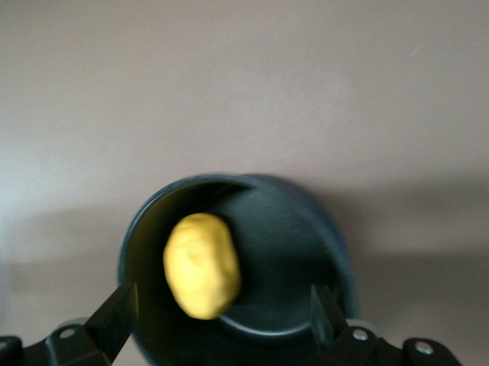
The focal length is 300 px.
The potato less wide than 10 cm? Answer: Yes
Say the depth of the potato. Answer in cm. Leave out the unit. Answer: 24.5
How long is the potato in actual size in cm? Leave out the unit. Answer: 8.9
